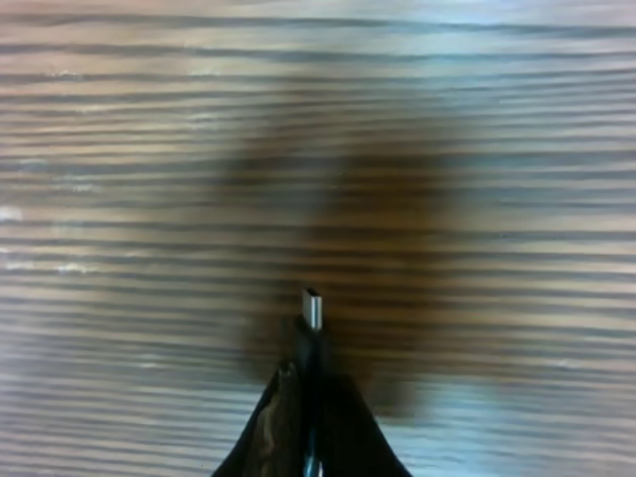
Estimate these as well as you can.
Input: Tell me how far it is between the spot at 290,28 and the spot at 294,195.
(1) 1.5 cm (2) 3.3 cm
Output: (2)
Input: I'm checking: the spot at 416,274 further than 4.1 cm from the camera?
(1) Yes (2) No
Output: (1)
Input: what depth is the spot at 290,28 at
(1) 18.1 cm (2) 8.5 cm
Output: (2)
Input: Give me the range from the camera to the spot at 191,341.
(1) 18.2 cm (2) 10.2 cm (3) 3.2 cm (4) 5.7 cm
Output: (2)
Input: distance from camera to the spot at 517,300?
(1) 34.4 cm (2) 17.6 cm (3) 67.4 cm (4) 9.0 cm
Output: (4)
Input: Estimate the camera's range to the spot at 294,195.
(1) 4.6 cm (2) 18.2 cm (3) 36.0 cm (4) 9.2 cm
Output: (4)
